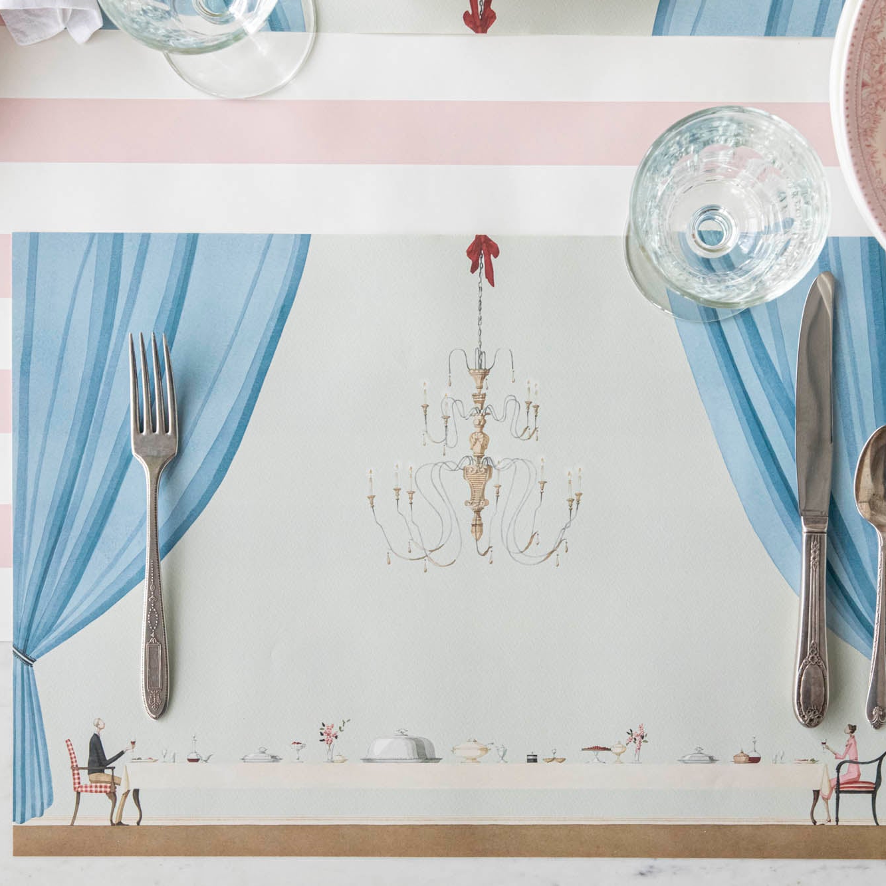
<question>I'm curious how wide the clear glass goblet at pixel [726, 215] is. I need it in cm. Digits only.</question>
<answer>10</answer>
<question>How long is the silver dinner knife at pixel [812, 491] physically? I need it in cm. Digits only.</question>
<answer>22</answer>
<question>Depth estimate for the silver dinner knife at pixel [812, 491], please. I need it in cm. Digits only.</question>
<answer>47</answer>
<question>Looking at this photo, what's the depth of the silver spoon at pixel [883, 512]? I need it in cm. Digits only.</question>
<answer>48</answer>
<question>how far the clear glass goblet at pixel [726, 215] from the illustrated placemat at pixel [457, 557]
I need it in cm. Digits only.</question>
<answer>22</answer>
